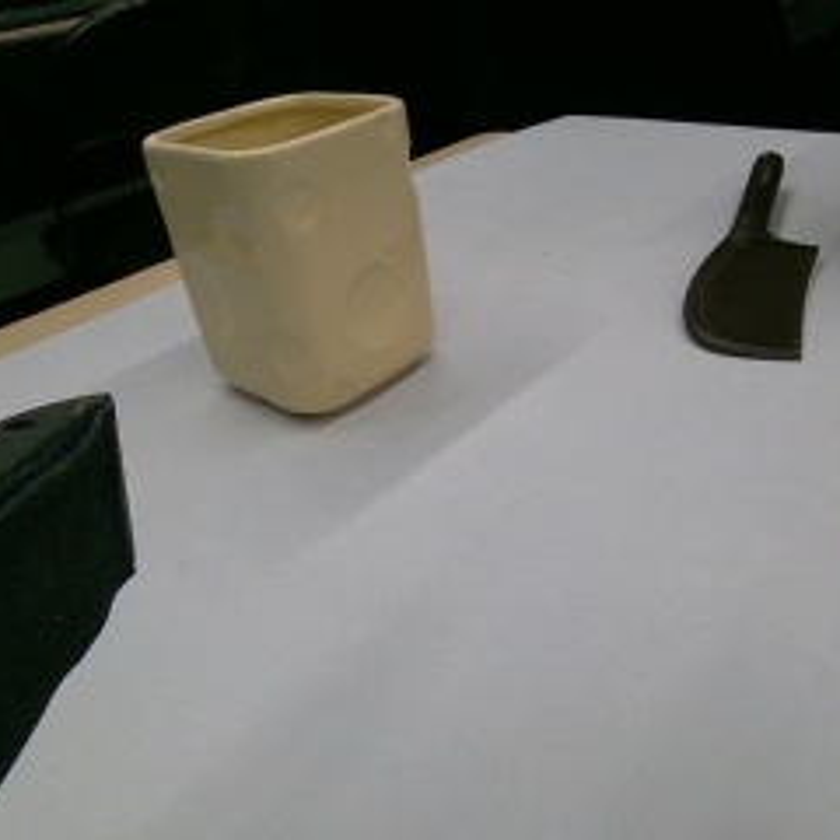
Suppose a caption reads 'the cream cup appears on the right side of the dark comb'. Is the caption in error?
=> yes
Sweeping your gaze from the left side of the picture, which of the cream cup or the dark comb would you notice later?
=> the dark comb
